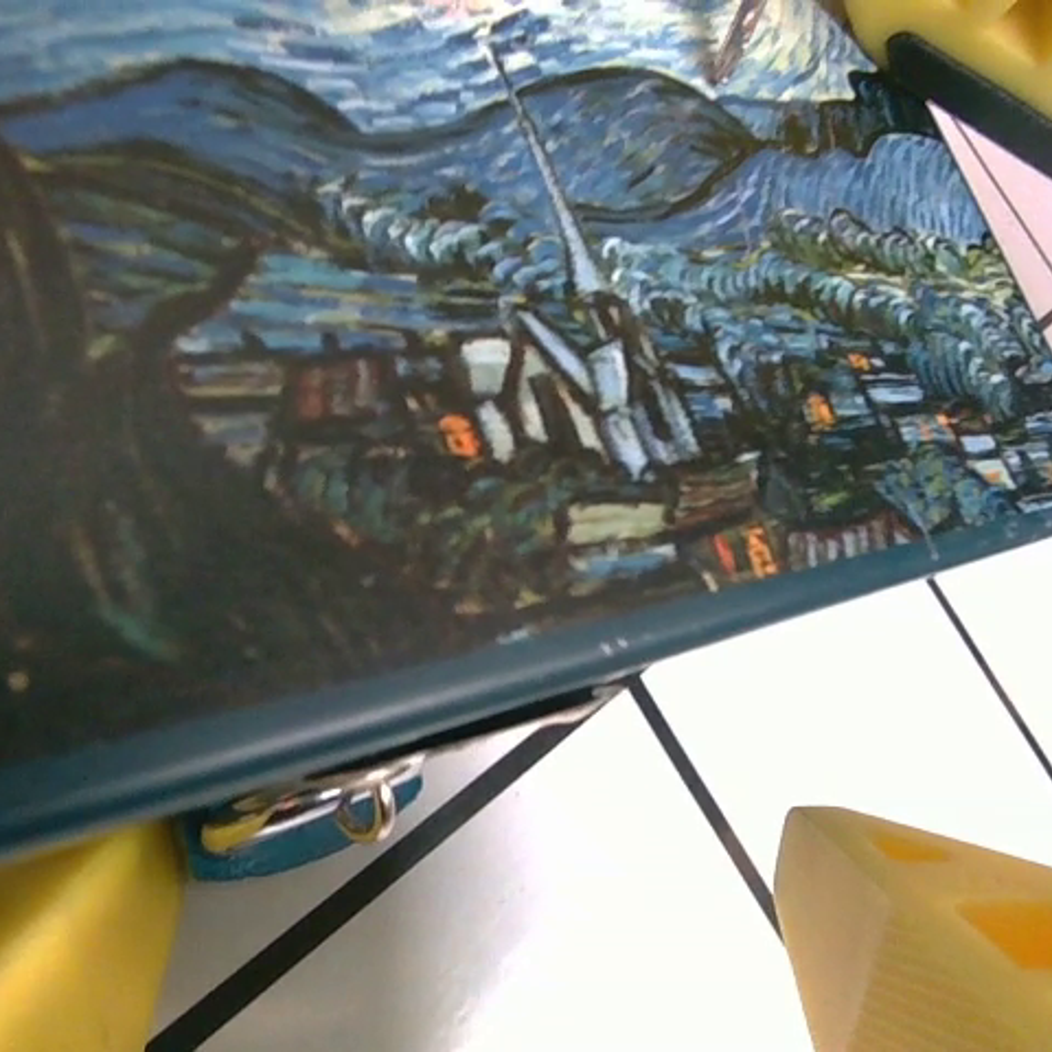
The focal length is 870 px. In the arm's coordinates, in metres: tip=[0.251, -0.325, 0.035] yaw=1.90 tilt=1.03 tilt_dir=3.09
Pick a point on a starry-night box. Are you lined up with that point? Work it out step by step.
Starry-night box: at (426, 395)
Going straight down, the gripper lands at: (374, 866)
Gap right in the image ≈ -0.033 m (as if seen from straight overhead; perspective puts the point's pixel right of the landing spot)
Gap up in the image ≈ 0.018 m
Image right, in the arm's axes = (cos(yaw), sin(yaw)) = (cos(1.90), sin(1.90)) = (-0.323, 0.946)
Image up, in the arm's axes = (-sin(yaw), cos(yaw)) = (-0.946, -0.323)
Move = gap right × image right + gap up × image up = -0.033 × (-0.323, 0.946) + 0.018 × (-0.946, -0.323) = (-0.006, -0.037) m
Target = tip + move = (0.251, -0.325) + (-0.006, -0.037) = (0.245, -0.362) m
Length of the move = √((-0.006)² + (-0.037)²) = 0.037 m
Lined up (within 0.02 m)? 0.037 ≥ 0.02, so no
